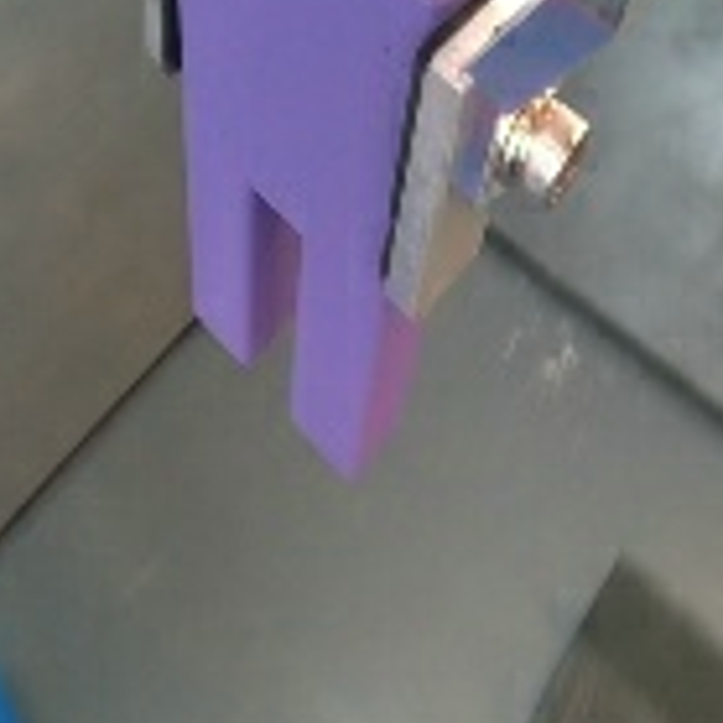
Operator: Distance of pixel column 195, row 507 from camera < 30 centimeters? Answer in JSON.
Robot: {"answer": false}
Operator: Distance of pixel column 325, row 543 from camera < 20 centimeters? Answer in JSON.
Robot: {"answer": false}
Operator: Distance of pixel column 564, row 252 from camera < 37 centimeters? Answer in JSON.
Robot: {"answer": false}
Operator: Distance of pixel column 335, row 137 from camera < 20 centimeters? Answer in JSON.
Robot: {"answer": true}
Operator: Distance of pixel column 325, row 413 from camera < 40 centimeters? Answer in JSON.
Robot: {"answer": true}
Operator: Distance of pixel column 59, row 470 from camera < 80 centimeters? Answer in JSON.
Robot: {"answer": true}
